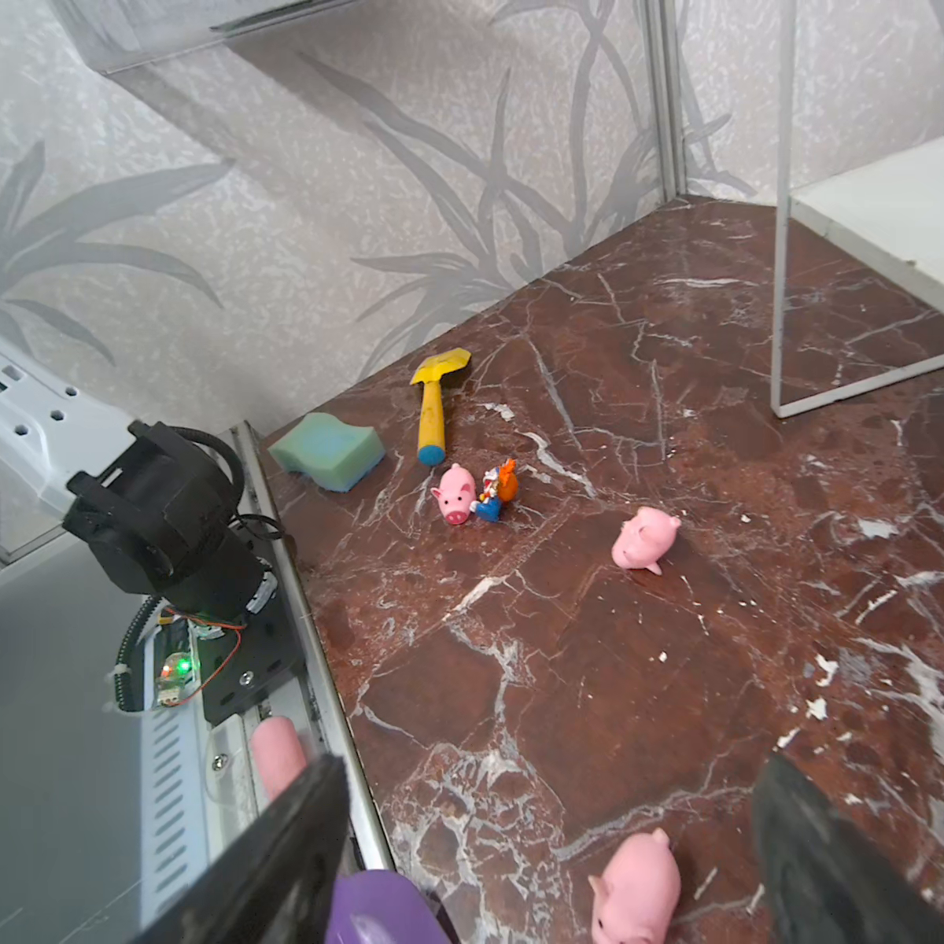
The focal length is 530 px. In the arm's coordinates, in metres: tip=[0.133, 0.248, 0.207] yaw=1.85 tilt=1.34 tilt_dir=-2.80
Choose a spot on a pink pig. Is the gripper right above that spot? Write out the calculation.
Pink pig: at (638, 886)
Spot straight below the gripper: below the picture
Gap right in the picture ≈ -0.006 m
Gap up in the picture ≈ 0.027 m
Picture right, in the arm's axes = (cos(yaw), sin(yaw)) = (cos(1.85), sin(1.85)) = (-0.276, 0.961)
Picture up, in the arm's axes = (-sin(yaw), cos(yaw)) = (-0.961, -0.276)
Move = gap right × picture right + gap up × picture up = -0.006 × (-0.276, 0.961) + 0.027 × (-0.961, -0.276) = (-0.024, -0.013) m
Target = tip + move = (0.133, 0.248) + (-0.024, -0.013) = (0.109, 0.235) m
Distance to move = √((-0.024)² + (-0.013)²) = 0.027 m
Lined up (within 0.02 m)? 0.027 ≥ 0.02, so no
